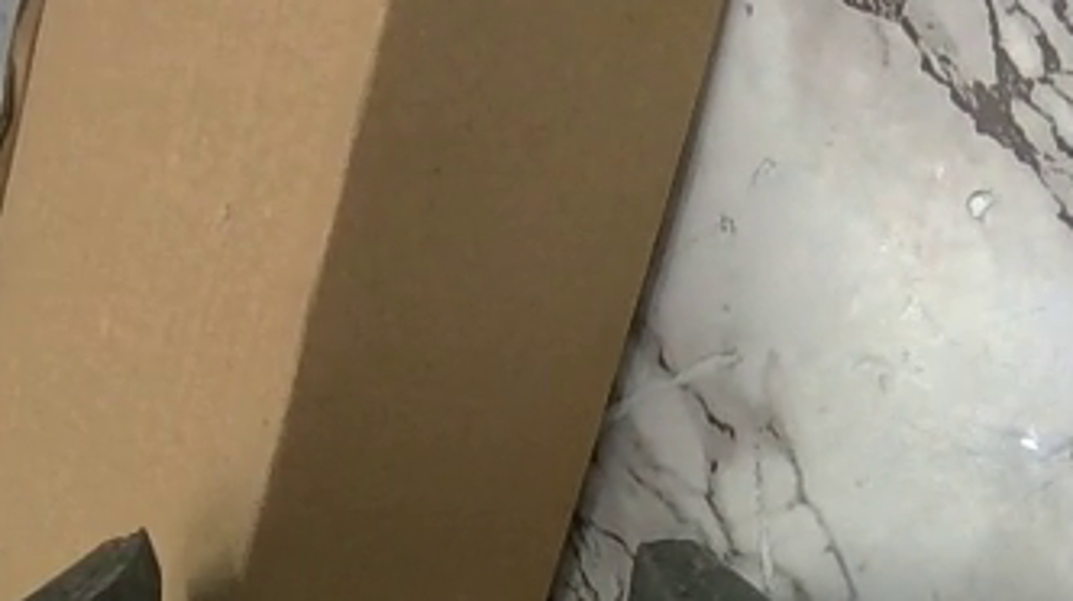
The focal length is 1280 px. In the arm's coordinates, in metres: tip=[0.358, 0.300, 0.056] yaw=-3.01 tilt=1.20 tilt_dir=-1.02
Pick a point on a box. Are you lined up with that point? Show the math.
Box: pixel (370, 17)
Going straight down, the gripper lands at: (573, 561)
Gap right in the image ≈ 0.015 m (measured parallel to the ground, though from here the point appears left of the landing spot)
Gap up in the image ≈ 0.058 m
Image right, in the arm's axes = (cos(yaw), sin(yaw)) = (cos(-3.01), sin(-3.01)) = (-0.991, -0.131)
Image up, in the arm's axes = (-sin(yaw), cos(yaw)) = (0.131, -0.991)
Move = gap right × image right + gap up × image up = 0.015 × (-0.991, -0.131) + 0.058 × (0.131, -0.991) = (-0.007, -0.059) m
Goal = tip + move = (0.358, 0.300) + (-0.007, -0.059) = (0.351, 0.241) m
Length of the move = √((-0.007)² + (-0.059)²) = 0.059 m
Lined up (within 0.02 m)? 0.059 ≥ 0.02, so no
